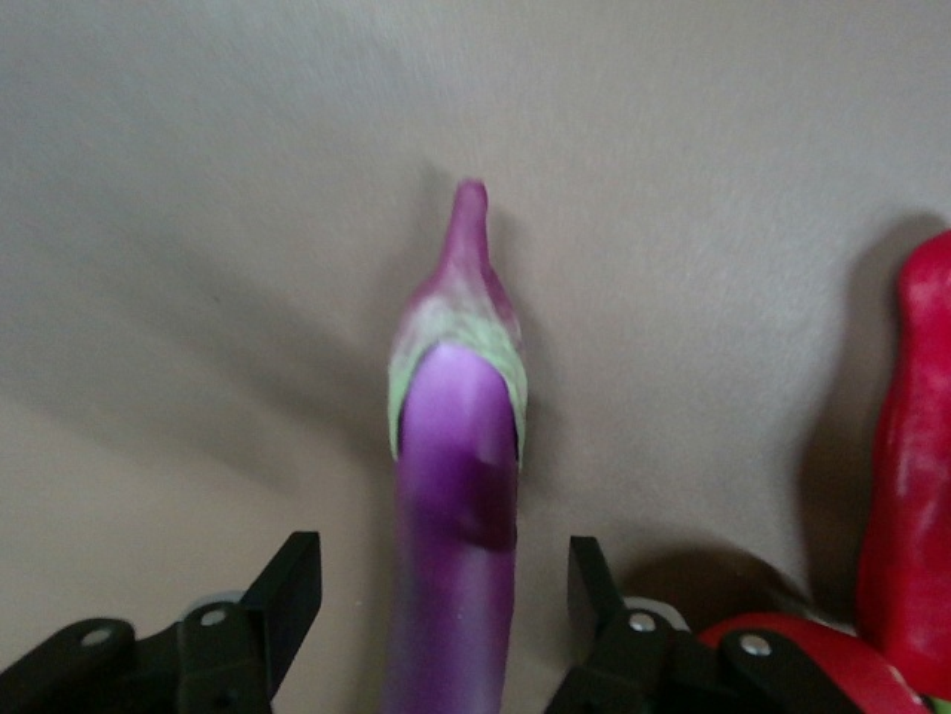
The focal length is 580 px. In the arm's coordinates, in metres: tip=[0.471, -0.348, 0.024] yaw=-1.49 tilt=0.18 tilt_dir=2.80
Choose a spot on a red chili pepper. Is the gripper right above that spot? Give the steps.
Red chili pepper: pixel (902, 598)
Going straight down, the gripper lands at: (444, 581)
Error right in the image ≈ 0.131 m
Error up in the image ≈ -0.007 m
Image right, in the arm's axes = (cos(yaw), sin(yaw)) = (cos(-1.49), sin(-1.49)) = (0.081, -0.997)
Image up, in the arm's axes = (-sin(yaw), cos(yaw)) = (0.997, 0.081)
Move = error right × image right + error up × image up = 0.131 × (0.081, -0.997) + (-0.007) × (0.997, 0.081) = (0.004, -0.131) m
Target = tip + move = (0.471, -0.348) + (0.004, -0.131) = (0.475, -0.479) m
Distance to move = √(0.004² + (-0.131)²) = 0.131 m
Lined up (within 0.02 m)? 0.131 ≥ 0.02, so no
